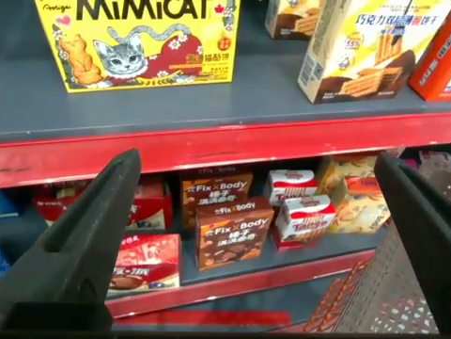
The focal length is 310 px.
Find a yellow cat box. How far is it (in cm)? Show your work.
Position in the image: (141, 39)
Edges: (50, 46), (236, 46)
Size in pixels = 236 - 50 = 186 px
True size: about 18.5 cm
Depth = focal length * true size / size in pixels = 310 * 18.5 / 186 = 30.8 cm
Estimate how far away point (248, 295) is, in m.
0.809
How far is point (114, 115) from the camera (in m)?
0.307
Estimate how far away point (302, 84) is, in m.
0.399
